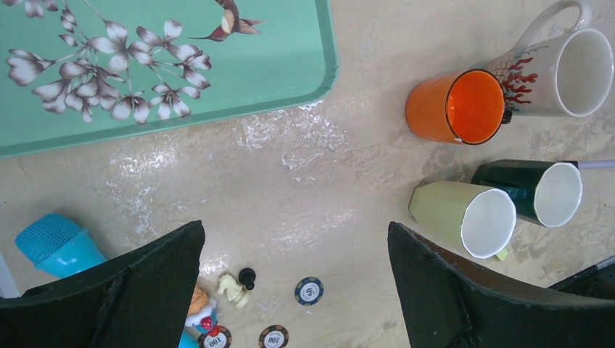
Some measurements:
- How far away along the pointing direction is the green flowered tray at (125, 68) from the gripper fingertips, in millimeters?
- 212 mm
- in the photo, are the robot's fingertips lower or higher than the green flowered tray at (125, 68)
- lower
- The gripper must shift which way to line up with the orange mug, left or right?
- right
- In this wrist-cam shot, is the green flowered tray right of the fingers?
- no
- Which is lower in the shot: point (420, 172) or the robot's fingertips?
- the robot's fingertips
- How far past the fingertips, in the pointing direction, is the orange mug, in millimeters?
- 279 mm
